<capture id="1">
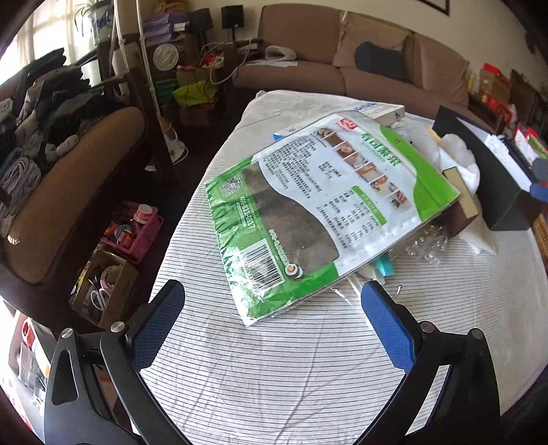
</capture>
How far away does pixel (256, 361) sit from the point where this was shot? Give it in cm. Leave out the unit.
16.0
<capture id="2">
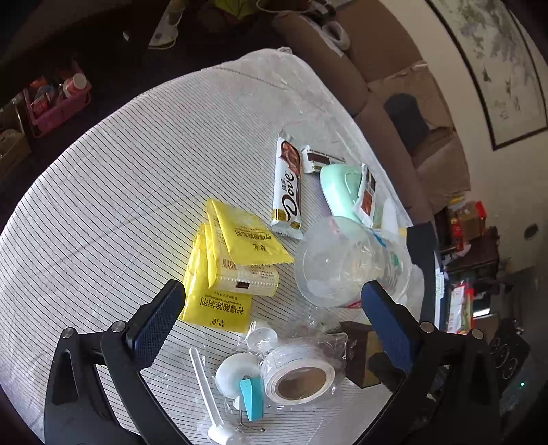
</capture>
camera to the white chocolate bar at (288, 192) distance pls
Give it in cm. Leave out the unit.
24.5
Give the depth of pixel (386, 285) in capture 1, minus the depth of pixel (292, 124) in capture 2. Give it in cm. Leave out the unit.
-10.2
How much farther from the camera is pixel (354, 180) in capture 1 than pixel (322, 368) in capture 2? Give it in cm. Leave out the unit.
8.0
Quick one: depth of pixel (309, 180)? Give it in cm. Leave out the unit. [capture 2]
29.7
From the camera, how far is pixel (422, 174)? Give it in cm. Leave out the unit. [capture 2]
128.7
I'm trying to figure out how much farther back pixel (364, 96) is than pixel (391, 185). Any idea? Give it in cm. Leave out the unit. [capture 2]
33.5
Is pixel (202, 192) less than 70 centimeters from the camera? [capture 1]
yep
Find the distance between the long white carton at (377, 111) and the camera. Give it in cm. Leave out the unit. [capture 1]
33.1
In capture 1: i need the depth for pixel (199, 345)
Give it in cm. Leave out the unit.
16.7
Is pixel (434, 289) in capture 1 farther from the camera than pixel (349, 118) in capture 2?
nope
